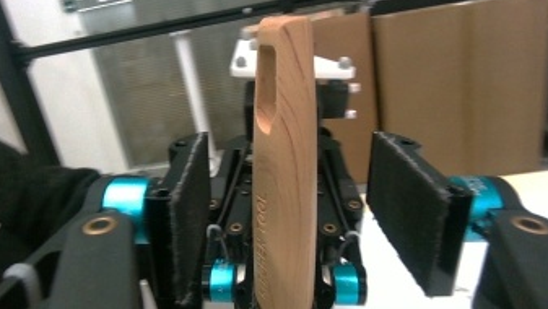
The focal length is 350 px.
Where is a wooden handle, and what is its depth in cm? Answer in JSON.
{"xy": [285, 142], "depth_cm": 9.9}
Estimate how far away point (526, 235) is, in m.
0.061
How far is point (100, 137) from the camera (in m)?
2.553
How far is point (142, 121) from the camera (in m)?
2.523
